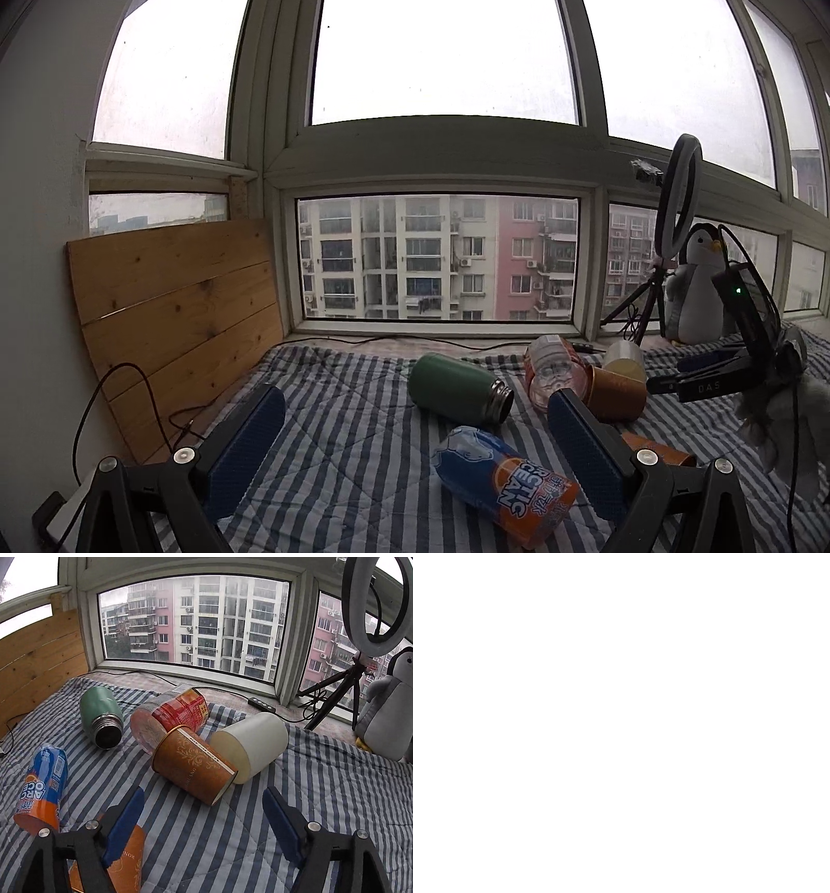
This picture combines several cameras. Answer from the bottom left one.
How much more distant than pixel <214, 824> is pixel <222, 589>? Answer: 0.190 meters
Does the striped quilt located at <336, 785> fall at a range of less than 0.1 meters from the camera? Answer: No
i need the depth for pixel <120, 727> Answer: 0.269 meters
